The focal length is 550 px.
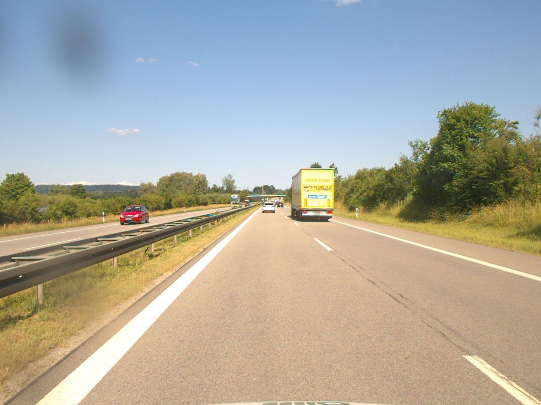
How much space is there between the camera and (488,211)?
98.8 ft

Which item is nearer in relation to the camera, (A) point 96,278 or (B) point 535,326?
(B) point 535,326

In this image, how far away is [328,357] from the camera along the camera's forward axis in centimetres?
531

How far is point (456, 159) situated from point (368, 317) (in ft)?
100

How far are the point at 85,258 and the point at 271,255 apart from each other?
712 cm

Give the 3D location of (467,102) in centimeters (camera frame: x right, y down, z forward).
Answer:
(1319, -638, 3635)

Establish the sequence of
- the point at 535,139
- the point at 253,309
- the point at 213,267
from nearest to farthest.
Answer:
1. the point at 253,309
2. the point at 213,267
3. the point at 535,139

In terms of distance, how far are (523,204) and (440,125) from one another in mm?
10507

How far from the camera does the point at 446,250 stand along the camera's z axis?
17256 millimetres

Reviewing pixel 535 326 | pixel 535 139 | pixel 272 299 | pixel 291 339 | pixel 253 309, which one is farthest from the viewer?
pixel 535 139

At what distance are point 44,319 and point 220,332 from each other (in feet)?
7.28

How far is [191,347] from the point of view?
5.72 m

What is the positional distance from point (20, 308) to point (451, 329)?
5.59 meters

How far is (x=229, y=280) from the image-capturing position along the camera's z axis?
1042cm

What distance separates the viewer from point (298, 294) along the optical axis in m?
9.07

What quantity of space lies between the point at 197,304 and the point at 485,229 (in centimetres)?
2338

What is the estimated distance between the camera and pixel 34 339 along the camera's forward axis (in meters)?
5.90

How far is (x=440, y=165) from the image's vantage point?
3595 cm

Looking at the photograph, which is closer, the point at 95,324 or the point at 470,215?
the point at 95,324

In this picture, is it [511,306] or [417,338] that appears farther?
[511,306]

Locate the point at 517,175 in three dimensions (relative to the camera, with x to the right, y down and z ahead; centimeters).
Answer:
(1303, -137, 2857)

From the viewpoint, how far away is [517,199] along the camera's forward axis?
28723mm

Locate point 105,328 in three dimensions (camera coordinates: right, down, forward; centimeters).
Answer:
(-197, 144, 656)
